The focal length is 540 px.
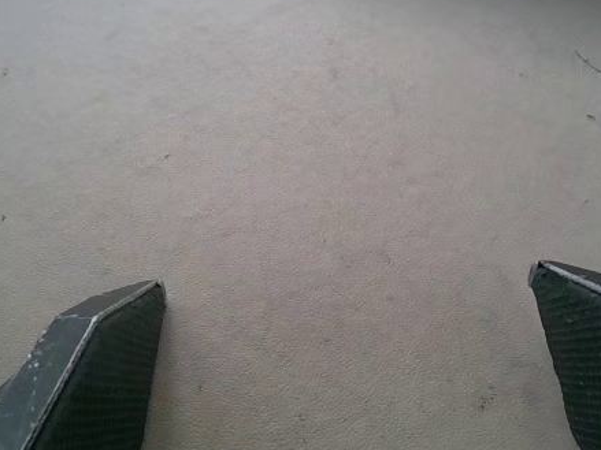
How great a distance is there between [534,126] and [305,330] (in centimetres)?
8.4

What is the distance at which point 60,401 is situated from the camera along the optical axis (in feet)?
0.20

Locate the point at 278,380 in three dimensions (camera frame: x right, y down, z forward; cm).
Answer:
(-0.4, 2.8, 9.4)

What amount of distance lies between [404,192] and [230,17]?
78 millimetres

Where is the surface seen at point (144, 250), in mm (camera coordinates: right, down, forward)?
(-32, 5, 110)

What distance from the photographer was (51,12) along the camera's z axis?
159 mm

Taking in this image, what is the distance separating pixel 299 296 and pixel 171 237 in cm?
3.0

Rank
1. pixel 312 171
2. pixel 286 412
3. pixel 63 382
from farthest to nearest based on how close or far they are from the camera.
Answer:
pixel 312 171 > pixel 286 412 > pixel 63 382

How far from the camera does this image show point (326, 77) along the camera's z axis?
14.7cm

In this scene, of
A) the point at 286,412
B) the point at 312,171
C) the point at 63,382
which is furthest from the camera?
the point at 312,171

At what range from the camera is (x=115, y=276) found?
0.11 metres

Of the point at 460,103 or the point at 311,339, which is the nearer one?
the point at 311,339

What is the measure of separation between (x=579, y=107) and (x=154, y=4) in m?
0.12

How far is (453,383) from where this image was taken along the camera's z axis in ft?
0.31

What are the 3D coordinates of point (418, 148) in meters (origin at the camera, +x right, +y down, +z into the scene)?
(0.028, -0.018, 0.132)

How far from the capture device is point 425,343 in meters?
0.10

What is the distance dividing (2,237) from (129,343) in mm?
45

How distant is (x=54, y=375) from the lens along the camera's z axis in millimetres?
65

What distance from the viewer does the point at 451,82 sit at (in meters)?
0.15

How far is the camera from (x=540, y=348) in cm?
9.9

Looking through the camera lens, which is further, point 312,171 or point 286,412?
point 312,171

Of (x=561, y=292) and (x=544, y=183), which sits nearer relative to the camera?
(x=561, y=292)

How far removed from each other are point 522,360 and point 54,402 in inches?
3.10
